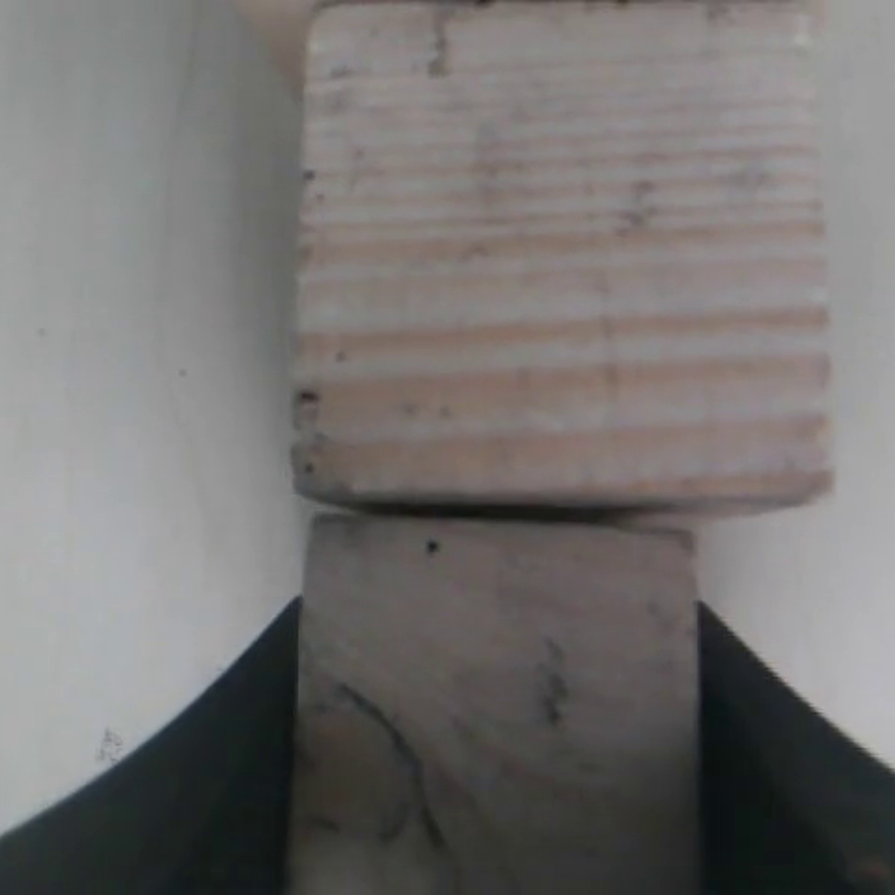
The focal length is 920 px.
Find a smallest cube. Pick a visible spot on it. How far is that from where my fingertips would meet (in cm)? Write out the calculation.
Where the fingertips would meet: pixel (489, 655), depth ≈ 12.0 cm
Smallest cube: pixel (496, 718), depth ≈ 8.4 cm
Forward = object depth - fingertip depth = 8.4 - 12.0 = -3.6 cm
Right of the fingertips ≈ 0.1 cm
Down from the fingertips ≈ -0.4 cm
Straight-line distance = √(forward² + right² + down²) = √((-3.6)² + 0.1² + (-0.4)²) = 3.6 cm
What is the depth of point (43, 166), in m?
0.150
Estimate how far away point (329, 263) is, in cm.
8.6
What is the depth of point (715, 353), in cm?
8.1
